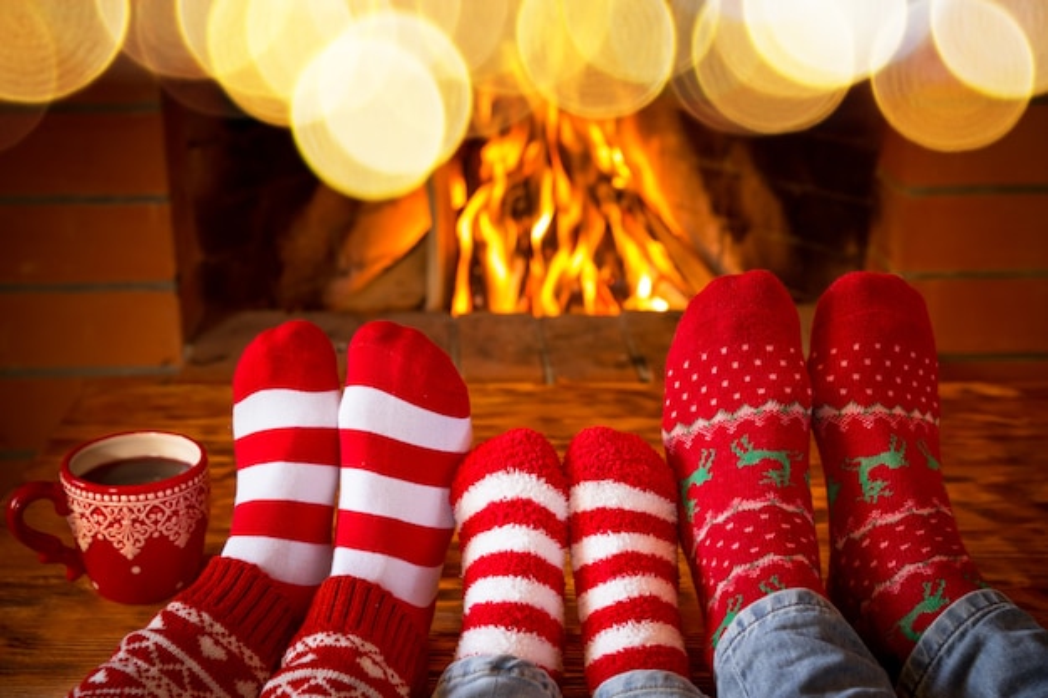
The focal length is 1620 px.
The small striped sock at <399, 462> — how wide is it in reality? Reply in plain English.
Something like 77 mm.
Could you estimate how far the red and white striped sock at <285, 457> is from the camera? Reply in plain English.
Looks like 1105 mm.
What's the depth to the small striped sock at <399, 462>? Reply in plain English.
1087 mm from the camera.
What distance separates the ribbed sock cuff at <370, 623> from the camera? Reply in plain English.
Roughly 995 mm from the viewpoint.
